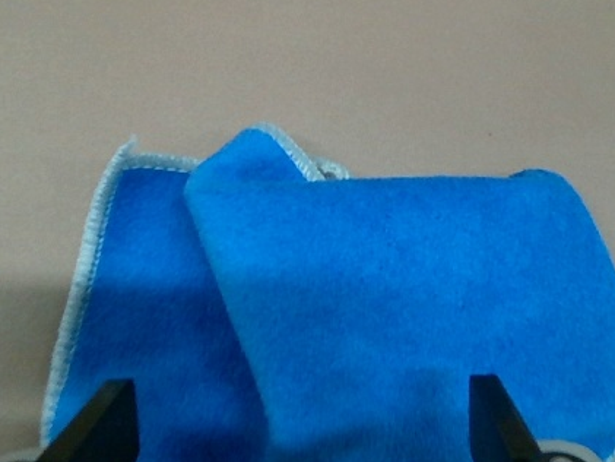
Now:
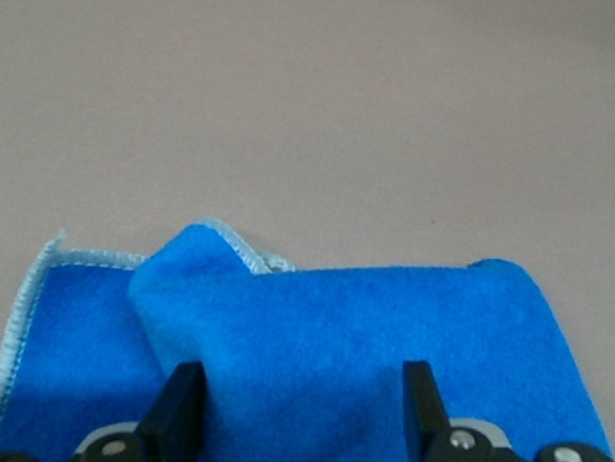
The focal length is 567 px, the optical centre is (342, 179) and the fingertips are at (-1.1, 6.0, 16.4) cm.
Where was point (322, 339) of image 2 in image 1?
[367, 249]
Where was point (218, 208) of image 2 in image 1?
[275, 114]
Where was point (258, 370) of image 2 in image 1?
[304, 278]
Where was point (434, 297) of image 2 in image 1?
[478, 207]
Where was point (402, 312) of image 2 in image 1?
[446, 221]
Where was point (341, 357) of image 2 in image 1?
[386, 265]
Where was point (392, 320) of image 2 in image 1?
[436, 230]
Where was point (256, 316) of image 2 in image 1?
[302, 228]
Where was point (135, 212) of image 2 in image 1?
[197, 117]
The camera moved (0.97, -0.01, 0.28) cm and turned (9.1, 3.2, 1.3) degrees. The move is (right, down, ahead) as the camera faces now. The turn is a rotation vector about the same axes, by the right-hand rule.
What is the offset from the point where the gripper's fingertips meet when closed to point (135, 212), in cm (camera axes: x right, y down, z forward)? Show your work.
Match in image 1: (197, 117)
Lens distortion: small
Corrected for the turn = (197, 117) rotated by (-9.1, -3.2, -1.3) degrees = (163, 211)
Disparity in x = 163 - 135 = 28 px
Pixels from centre = 163 - 342 = -179 px
Depth = (focal length × move right - pixels from centre × move ahead) / disparity = (567 × 0.97 - (-179) × 0.28) / 28 = (549.99 - (-50.12)) / 28 = 600.11 / 28 = 21.4 cm
Right of the camera = (x - centre x) × depth / focal length = (135 - 342) × 21.4 / 567 = -7.8 cm
Down from the camera = (y - centre y) × depth / focal length = (212 - 179) × 21.4 / 567 = 1.2 cm
From the fingertips = (right, down, depth) - fingertips = (-7.8, 1.2, 21.4) - (-1.1, 6.0, 16.4) = (-6.7, -4.8, 5.0) cm
Would the fingertips close on that exact spot? no
